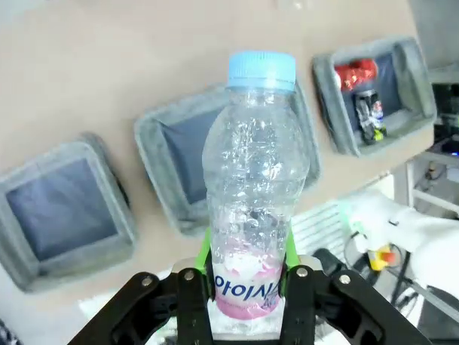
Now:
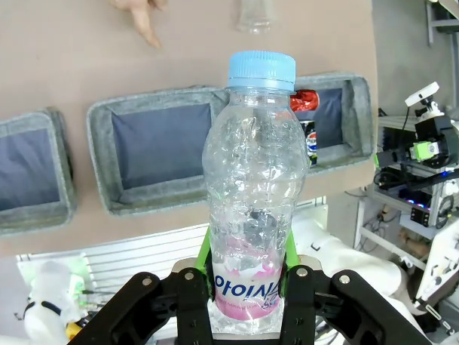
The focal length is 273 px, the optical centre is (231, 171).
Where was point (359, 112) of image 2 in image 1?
[414, 74]
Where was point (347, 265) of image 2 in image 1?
[427, 234]
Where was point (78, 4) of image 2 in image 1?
[89, 10]
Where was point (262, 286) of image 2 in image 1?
moved
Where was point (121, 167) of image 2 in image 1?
[183, 182]
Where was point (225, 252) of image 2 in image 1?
moved
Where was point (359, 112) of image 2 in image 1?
[415, 73]
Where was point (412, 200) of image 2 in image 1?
[455, 152]
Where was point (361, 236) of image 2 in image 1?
[414, 198]
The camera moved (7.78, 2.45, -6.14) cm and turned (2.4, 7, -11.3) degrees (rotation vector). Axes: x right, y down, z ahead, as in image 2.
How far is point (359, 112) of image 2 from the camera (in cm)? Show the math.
Match in image 1: (415, 73)
Lens distortion: too large to triangulate
Depth ≈ 64.3 cm
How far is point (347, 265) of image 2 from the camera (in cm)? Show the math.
Match in image 1: (427, 234)
Lens distortion: too large to triangulate
Depth ≈ 65.0 cm
